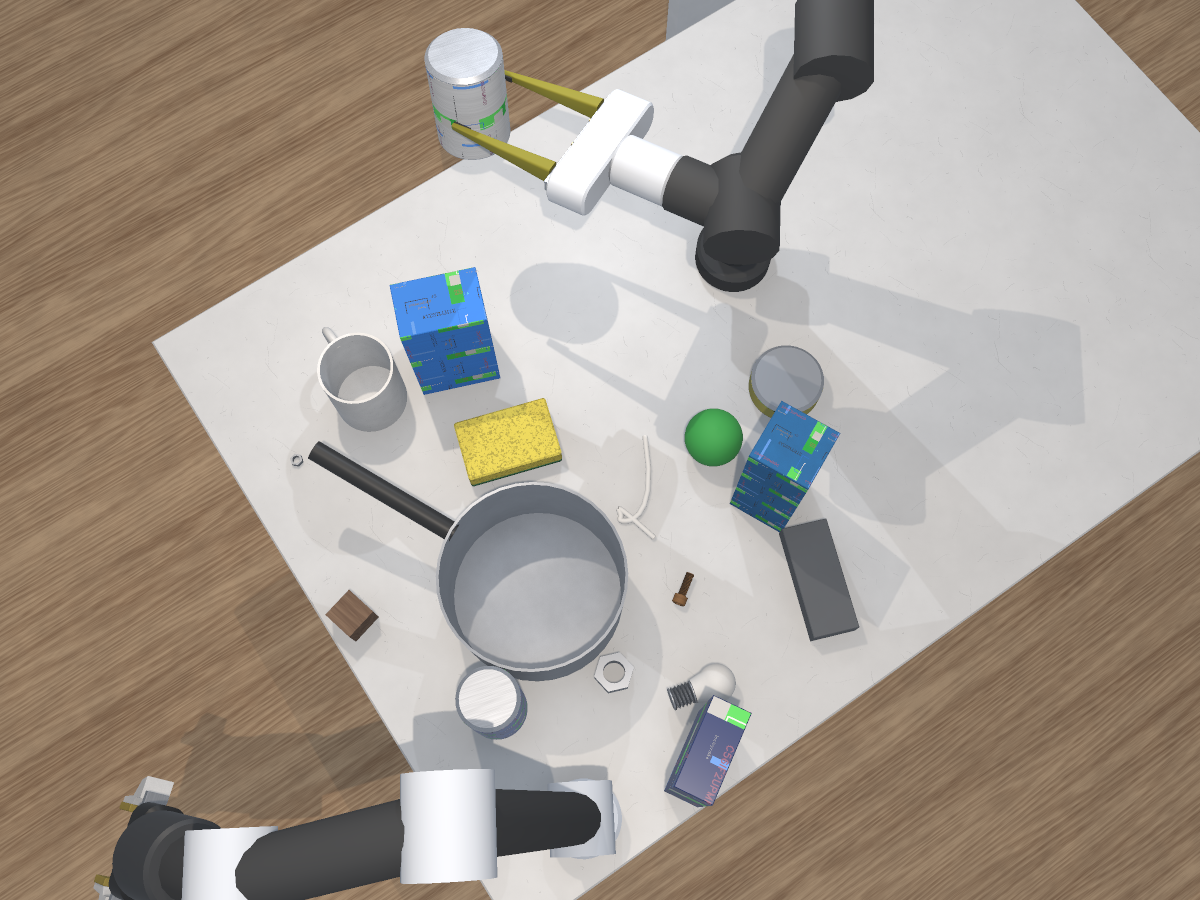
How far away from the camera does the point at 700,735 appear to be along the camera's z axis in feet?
3.684

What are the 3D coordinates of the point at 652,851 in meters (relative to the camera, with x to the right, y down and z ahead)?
(0.086, 0.659, 1.963)

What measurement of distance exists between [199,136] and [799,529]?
159.7cm

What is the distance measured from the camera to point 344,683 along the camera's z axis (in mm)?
2044

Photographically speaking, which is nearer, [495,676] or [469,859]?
[469,859]

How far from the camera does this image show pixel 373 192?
7.613ft

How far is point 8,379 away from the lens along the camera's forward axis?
2.208 metres

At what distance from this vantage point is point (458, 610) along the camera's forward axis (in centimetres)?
134.3

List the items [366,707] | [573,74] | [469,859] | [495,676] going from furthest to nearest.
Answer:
[573,74] > [366,707] > [495,676] > [469,859]

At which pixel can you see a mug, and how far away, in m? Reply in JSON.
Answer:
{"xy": [360, 379], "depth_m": 1.424}

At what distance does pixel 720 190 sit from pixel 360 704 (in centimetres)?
127.0

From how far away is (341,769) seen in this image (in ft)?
6.569

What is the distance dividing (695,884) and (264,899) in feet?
4.241

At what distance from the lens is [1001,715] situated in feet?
6.649

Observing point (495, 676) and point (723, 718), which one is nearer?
point (723, 718)

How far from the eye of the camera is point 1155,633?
206.7 cm

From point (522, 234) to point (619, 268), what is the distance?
0.423 ft

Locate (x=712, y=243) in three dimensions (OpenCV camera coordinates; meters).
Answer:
(0.103, -0.188, 1.092)
